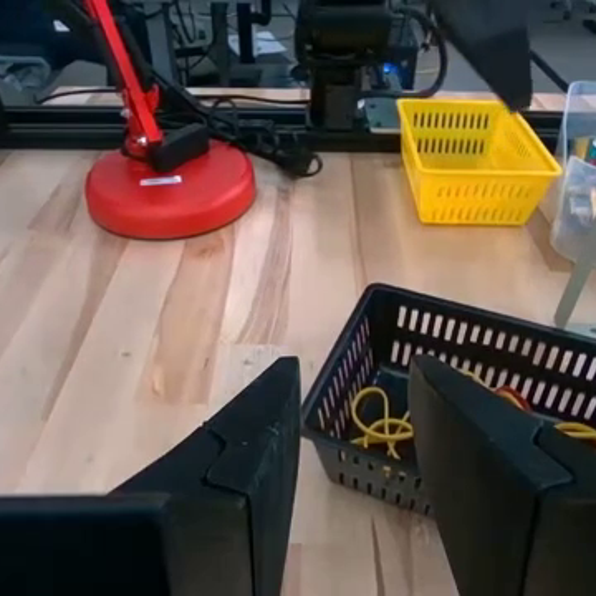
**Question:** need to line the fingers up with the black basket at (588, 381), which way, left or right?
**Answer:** Right.

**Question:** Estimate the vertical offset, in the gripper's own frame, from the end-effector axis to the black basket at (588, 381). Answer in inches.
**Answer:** Down 3.4 in.

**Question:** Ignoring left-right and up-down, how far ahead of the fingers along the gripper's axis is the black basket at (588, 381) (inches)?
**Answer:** 5.9 in.

